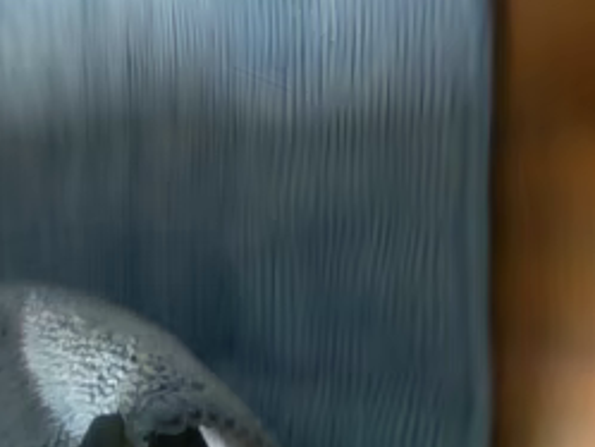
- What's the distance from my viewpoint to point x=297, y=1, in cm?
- 16.3 cm
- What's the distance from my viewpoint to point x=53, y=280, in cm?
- 20.8 cm
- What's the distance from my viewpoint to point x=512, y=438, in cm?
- 14.9 cm
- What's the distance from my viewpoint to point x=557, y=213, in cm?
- 14.2 cm
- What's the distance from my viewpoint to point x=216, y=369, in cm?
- 17.8 cm
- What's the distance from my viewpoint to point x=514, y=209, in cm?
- 14.6 cm
